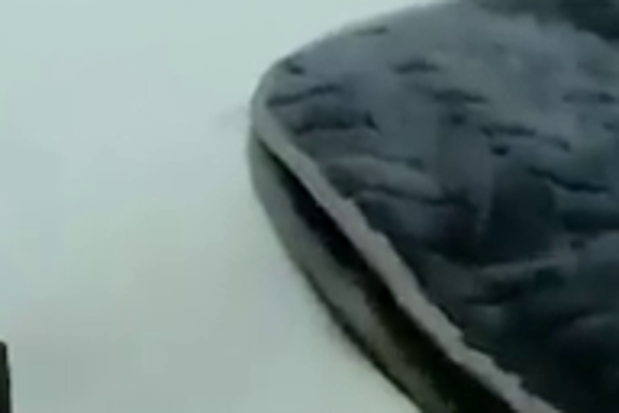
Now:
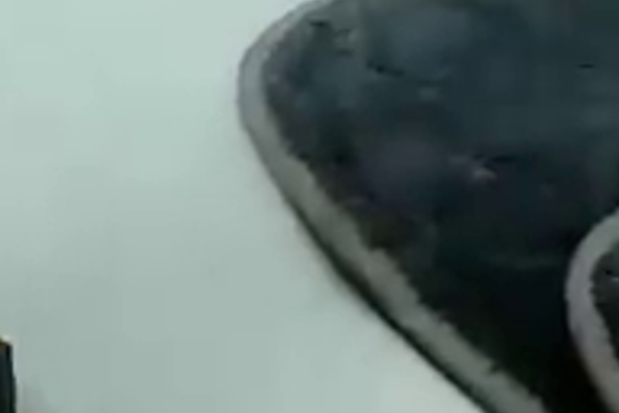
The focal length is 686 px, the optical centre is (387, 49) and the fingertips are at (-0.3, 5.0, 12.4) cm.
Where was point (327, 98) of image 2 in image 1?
[332, 130]
